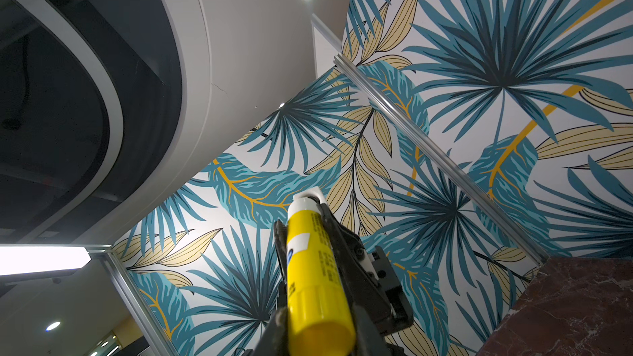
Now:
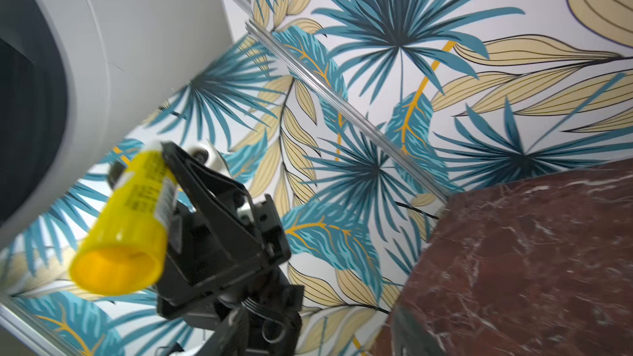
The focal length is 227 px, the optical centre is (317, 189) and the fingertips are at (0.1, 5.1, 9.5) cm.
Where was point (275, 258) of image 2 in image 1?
[397, 320]
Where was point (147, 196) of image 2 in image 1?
[331, 265]
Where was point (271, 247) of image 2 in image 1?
[393, 307]
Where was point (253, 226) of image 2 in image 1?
[380, 285]
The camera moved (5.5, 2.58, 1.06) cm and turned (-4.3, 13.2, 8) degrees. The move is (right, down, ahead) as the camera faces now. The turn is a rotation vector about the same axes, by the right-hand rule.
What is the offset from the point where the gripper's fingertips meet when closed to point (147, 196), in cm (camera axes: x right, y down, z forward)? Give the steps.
Same point in image 1: (331, 265)
Lens distortion: small
Without the rotation = (331, 265) rotated by (4.3, -13.2, -8) degrees = (288, 248)
Parallax in x = 288 - 147 = 141 px
Pixels from centre = 288 - 317 = -29 px
Depth = (focal length × move right - pixels from centre × move ahead) / parallax = (227 × 5.5 - (-29) × 1.06) / 141 = (1248.5 - (-30.74)) / 141 = 1279.24 / 141 = 9.1 cm
Right of the camera = (x - centre x) × depth / focal length = (147 - 317) × 9.1 / 227 = -6.8 cm
Down from the camera = (y - centre y) × depth / focal length = (196 - 189) × 9.1 / 227 = 0.3 cm
Offset = (right, down, depth) - fingertips = (-6.8, 0.3, 9.1) - (0.1, 5.1, 9.5) = (-6.9, -4.8, -0.4) cm
Is that point where the fingertips would close? no
